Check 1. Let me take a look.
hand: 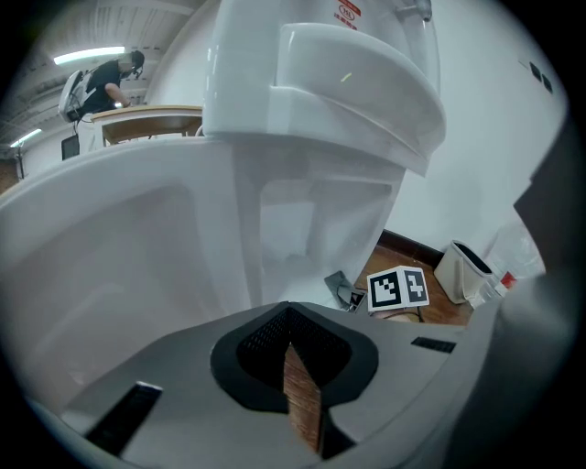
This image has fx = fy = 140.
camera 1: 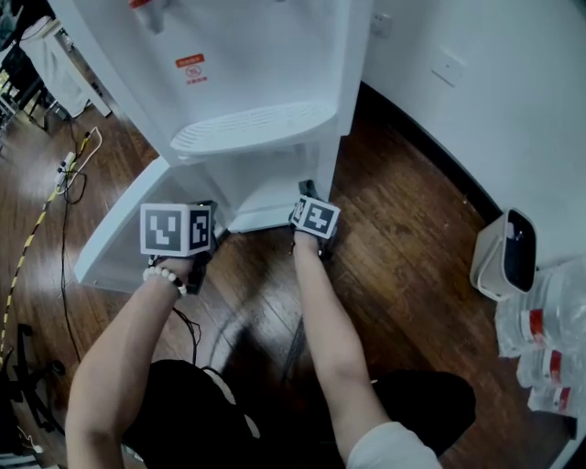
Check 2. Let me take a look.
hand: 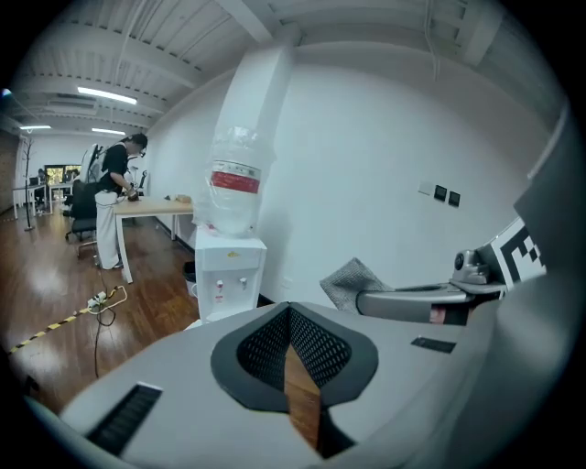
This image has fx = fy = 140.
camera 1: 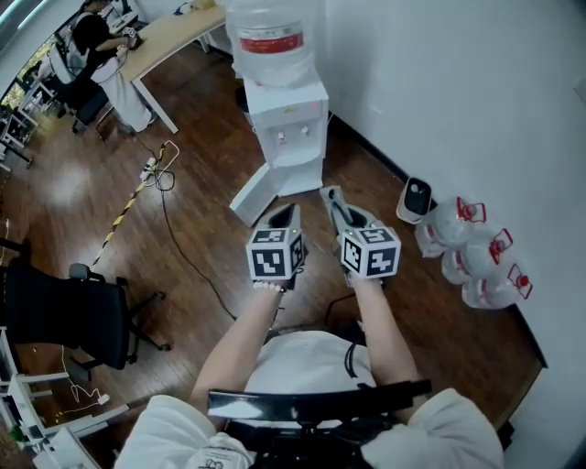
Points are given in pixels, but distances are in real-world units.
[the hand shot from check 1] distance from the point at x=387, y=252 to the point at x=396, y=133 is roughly seventy-two centimetres
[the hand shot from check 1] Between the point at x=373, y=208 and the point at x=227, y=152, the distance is twenty-six centimetres.
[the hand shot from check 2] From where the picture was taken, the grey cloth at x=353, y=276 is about thirteen centimetres away.
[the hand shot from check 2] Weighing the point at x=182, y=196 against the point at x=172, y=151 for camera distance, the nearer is the point at x=182, y=196.
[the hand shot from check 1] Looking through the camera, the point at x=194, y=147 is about five centimetres away.
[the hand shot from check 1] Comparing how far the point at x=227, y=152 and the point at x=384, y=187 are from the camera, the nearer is the point at x=227, y=152.
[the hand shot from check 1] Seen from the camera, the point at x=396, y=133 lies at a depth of eight centimetres.
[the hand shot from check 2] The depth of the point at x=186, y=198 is one hundred fifty-one centimetres.
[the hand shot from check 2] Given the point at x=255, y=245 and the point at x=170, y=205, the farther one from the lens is the point at x=170, y=205.
